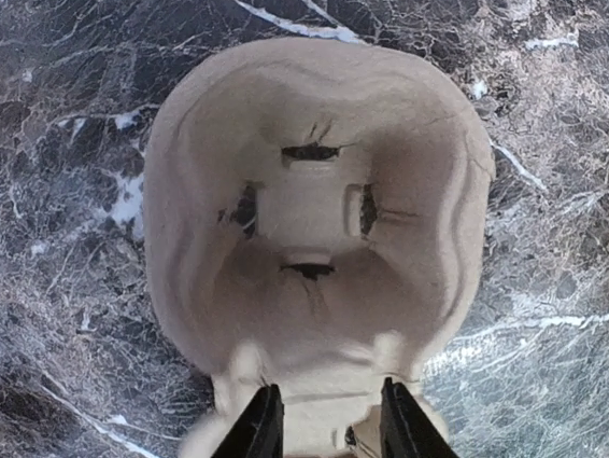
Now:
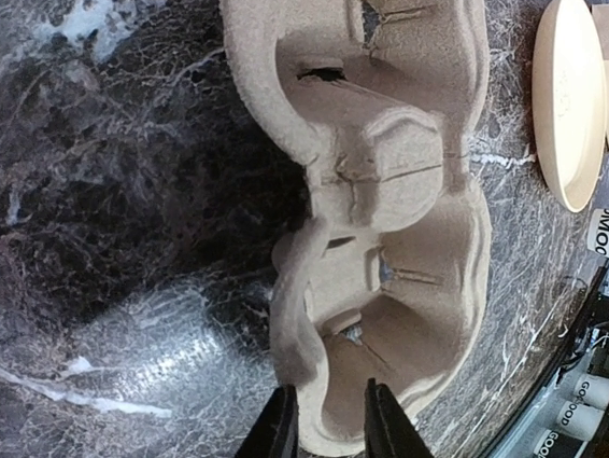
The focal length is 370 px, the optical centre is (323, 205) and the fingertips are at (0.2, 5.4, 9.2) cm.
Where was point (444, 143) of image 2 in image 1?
[395, 366]
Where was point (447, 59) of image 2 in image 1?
[426, 277]
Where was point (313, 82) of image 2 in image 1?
[289, 278]
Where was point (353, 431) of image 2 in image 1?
out of view
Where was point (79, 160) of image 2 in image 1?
[125, 304]
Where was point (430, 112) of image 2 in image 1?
[390, 332]
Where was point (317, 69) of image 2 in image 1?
[299, 264]
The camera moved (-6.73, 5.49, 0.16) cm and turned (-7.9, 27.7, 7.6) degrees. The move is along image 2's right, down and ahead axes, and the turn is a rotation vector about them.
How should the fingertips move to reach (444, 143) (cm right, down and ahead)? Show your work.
Match in image 1: (395, 366)
Lens distortion: large, but it has little effect on this depth
Corrected for the turn = (395, 366) rotated by (7.9, -27.7, -7.6) degrees = (230, 311)
Shift in x = 230 - 444 = -214 px
Pixels from centre = 230 - 323 = -93 px
Depth = (focal length × move right - pixels from centre × move ahead) / shift = (370 × (-6.73) - (-93) × 0.16) / (-214) = (-2490.1 - (-14.88)) / (-214) = -2475.22 / (-214) = 11.6 cm
Right of the camera ≈ 4.0 cm
Down from the camera ≈ -2.0 cm
Offset = (right, down, depth) - fingertips = (4.0, -2.0, 11.6) - (0.2, 5.4, 9.2) = (3.8, -7.4, 2.4) cm
Is that point where the fingertips would close? no
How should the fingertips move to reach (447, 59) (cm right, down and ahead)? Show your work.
Match in image 1: (426, 277)
Lens distortion: large, but it has little effect on this depth
Corrected for the turn = (426, 277) rotated by (7.9, -27.7, -7.6) degrees = (248, 222)
Shift in x = 248 - 447 = -199 px
Pixels from centre = 248 - 323 = -75 px
Depth = (focal length × move right - pixels from centre × move ahead) / shift = (370 × (-6.73) - (-75) × 0.16) / (-199) = (-2490.1 - (-12)) / (-199) = -2478.1 / (-199) = 12.5 cm
Right of the camera ≈ 4.6 cm
Down from the camera ≈ -5.4 cm
Offset = (right, down, depth) - fingertips = (4.6, -5.4, 12.5) - (0.2, 5.4, 9.2) = (4.4, -10.8, 3.3) cm
Is that point where the fingertips would close? no
